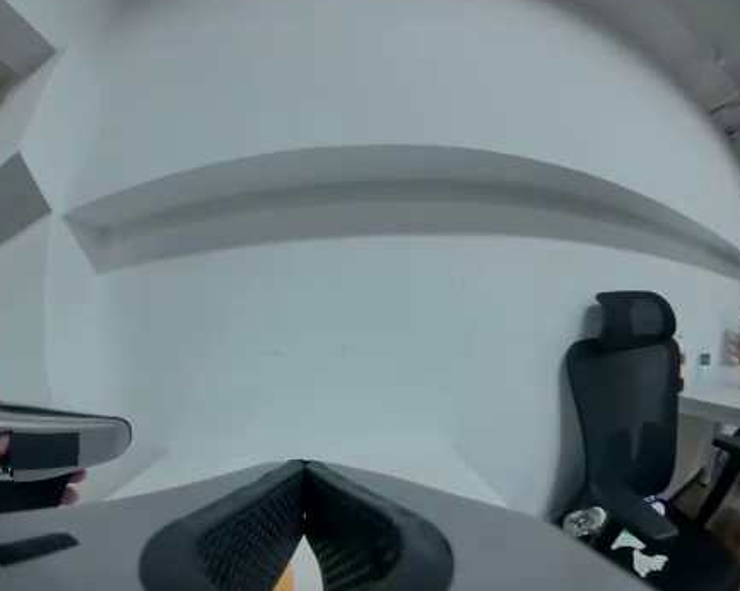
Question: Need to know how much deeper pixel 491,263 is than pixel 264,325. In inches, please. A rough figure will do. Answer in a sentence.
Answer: The range offset of pixel 491,263 beyond pixel 264,325 is 4 inches.

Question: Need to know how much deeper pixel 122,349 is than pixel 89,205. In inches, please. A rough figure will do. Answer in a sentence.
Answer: The range offset of pixel 122,349 beyond pixel 89,205 is 4 inches.

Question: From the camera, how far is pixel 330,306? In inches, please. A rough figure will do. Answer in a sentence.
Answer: Looking through the camera, pixel 330,306 is about 24 inches away.

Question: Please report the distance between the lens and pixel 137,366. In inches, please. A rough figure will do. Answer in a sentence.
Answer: Pixel 137,366 sits 21 inches from the camera.

